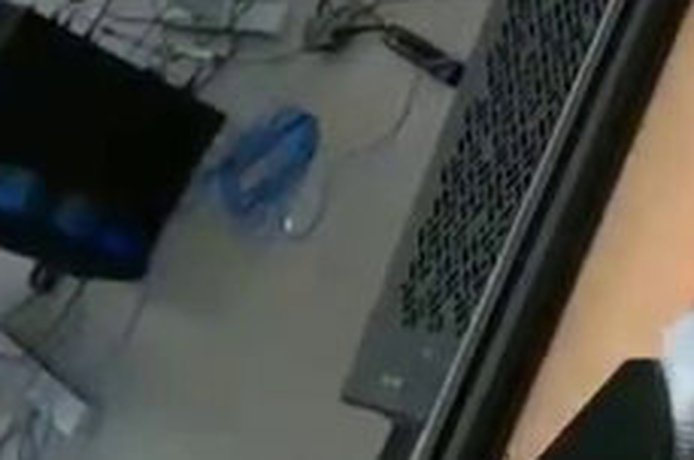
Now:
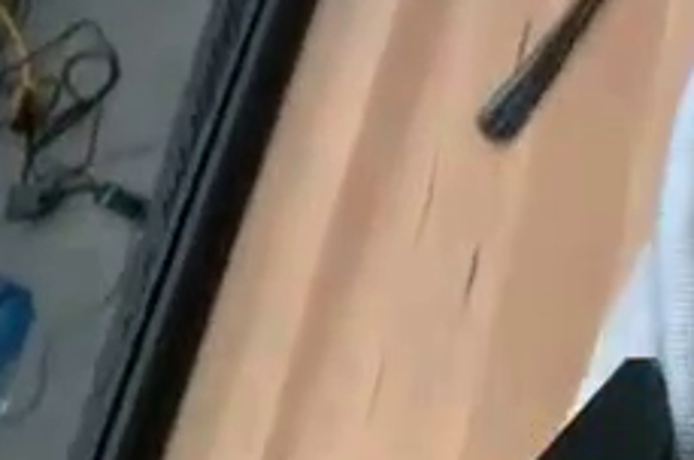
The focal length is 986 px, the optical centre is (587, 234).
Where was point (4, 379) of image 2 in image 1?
[288, 200]
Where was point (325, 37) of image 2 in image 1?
out of view
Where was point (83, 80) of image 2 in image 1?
out of view
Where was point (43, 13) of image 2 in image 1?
out of view
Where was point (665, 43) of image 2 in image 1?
out of view
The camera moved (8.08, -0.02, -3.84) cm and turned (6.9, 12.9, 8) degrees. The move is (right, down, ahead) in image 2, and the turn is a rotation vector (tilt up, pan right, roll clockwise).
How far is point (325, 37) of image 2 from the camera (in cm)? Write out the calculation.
Same point in image 1: out of view, so can't triangulate
Estimated depth ≈ 43.4 cm
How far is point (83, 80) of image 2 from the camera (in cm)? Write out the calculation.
Same point in image 1: out of view, so can't triangulate
Estimated depth ≈ 220.1 cm
